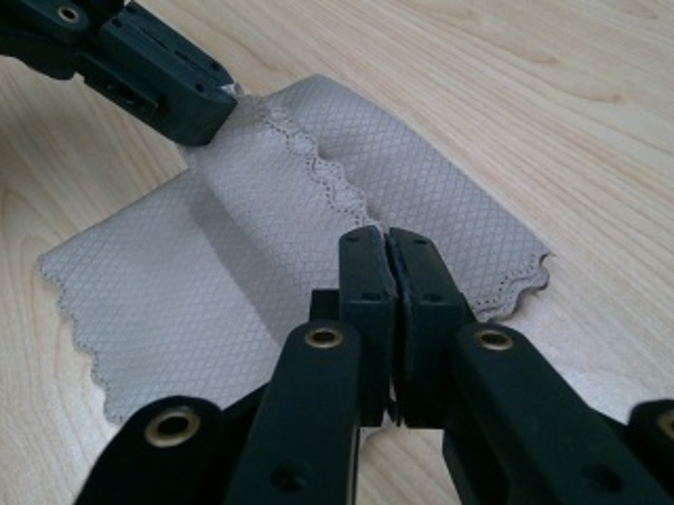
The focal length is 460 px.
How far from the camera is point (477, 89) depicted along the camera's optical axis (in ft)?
0.65

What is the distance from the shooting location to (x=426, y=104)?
19.8 centimetres

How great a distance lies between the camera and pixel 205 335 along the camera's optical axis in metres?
0.15

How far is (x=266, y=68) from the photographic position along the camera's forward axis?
221mm

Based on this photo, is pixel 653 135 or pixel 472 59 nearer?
pixel 653 135

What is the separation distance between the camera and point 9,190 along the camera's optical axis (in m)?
0.20

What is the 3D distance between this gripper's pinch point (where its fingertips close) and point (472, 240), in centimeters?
4.0

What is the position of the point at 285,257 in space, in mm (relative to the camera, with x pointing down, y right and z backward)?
(1, -14, -123)

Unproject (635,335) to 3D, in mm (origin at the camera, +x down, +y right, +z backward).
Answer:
(26, 92, -139)

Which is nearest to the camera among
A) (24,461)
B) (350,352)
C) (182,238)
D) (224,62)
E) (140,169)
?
(350,352)

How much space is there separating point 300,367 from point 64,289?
0.14 metres

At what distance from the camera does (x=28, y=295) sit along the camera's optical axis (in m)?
0.17

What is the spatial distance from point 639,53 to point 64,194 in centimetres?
25.8

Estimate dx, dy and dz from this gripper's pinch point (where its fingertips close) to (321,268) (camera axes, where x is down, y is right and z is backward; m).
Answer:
(-0.002, -0.015, -0.005)

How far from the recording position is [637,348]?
13.7 cm

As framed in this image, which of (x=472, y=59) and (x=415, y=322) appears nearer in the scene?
(x=415, y=322)

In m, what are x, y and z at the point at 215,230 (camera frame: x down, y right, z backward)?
(-0.008, -0.046, -0.174)

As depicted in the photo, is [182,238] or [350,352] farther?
[182,238]

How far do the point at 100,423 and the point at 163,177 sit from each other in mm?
98

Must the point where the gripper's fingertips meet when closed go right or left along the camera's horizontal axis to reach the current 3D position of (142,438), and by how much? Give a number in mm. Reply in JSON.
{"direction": "left", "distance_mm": 34}

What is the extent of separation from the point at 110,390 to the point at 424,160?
126 mm

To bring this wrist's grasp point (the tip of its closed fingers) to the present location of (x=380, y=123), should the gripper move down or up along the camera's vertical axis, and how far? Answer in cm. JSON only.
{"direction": "up", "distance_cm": 5.3}

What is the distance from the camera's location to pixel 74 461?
13.8 centimetres

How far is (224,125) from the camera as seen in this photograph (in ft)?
0.47

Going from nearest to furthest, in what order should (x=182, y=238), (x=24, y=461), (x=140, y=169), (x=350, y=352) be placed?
(x=350, y=352), (x=24, y=461), (x=182, y=238), (x=140, y=169)

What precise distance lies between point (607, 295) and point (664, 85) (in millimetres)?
108

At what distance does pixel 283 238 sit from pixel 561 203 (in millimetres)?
106
